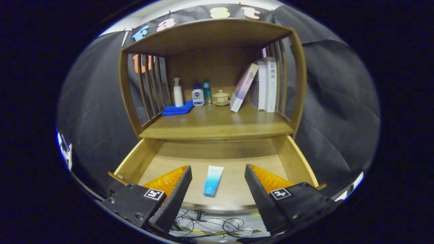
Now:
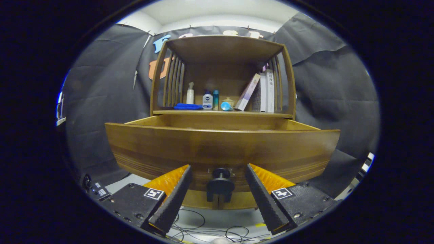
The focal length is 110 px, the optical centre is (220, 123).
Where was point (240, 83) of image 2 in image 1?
[234, 70]
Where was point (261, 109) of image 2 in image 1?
[260, 108]
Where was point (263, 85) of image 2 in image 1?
[262, 78]
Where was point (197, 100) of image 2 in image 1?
[186, 95]
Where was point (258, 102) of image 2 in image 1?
[256, 98]
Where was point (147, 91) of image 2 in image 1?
[138, 86]
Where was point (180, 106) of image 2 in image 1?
[168, 111]
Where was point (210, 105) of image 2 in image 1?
[201, 101]
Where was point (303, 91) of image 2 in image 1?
[312, 76]
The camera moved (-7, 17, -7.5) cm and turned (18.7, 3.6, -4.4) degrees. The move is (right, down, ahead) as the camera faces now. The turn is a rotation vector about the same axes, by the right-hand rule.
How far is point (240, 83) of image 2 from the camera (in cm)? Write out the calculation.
Match in image 1: (234, 70)
Lens distortion: too large to triangulate
Depth ≈ 66.3 cm
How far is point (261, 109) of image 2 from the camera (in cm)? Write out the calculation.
Match in image 1: (260, 108)
Lens distortion: small
Corrected for the turn = (260, 108) rotated by (-18.7, -3.6, 4.4) degrees = (252, 147)
Parallax in y = 147 - 109 = 38 px
Pixels from centre = 147 - 123 = 24 px
Depth = (focal length * move down - pixels from centre * move ahead) / parallax = (110 * 17 - 24 * (-7.5)) / 38 = (1870 - (-180)) / 38 = 2050 / 38 = 53.9 cm
